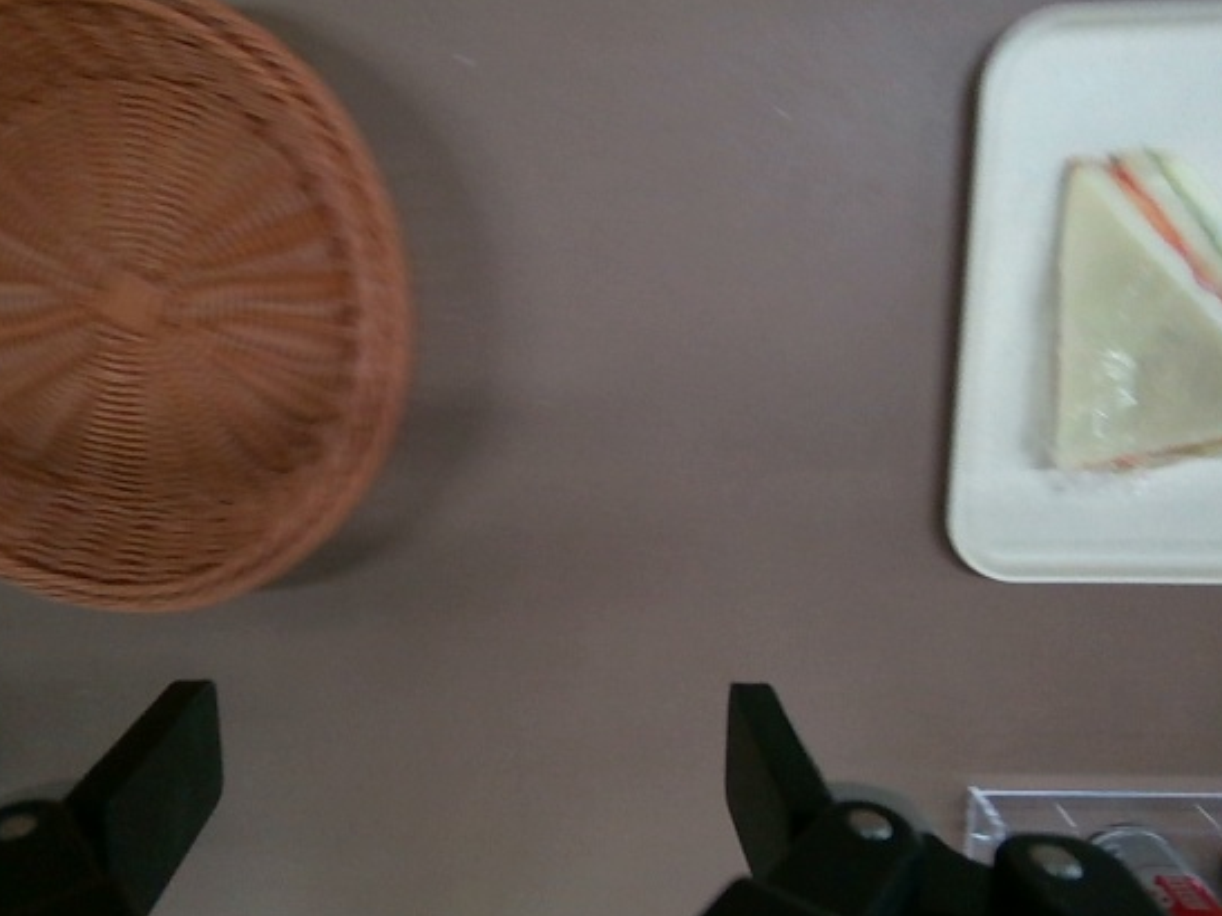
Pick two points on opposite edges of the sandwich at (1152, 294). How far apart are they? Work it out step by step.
True size: about 14.4 cm
Edge pixels: (1152, 153), (1152, 463)
Apparent size = 463 - 153 = 310 px
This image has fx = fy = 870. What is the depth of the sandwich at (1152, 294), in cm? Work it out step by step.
Depth = focal length * true size / apparent size = 870 * 14.4 / 310 = 40.4 cm
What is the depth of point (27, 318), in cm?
44.1
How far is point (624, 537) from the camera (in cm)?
44.7
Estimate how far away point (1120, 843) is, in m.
0.445
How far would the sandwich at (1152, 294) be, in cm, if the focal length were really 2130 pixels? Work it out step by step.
Depth = focal length * true size / apparent size = 2130 * 14.4 / 310 = 98.9 cm
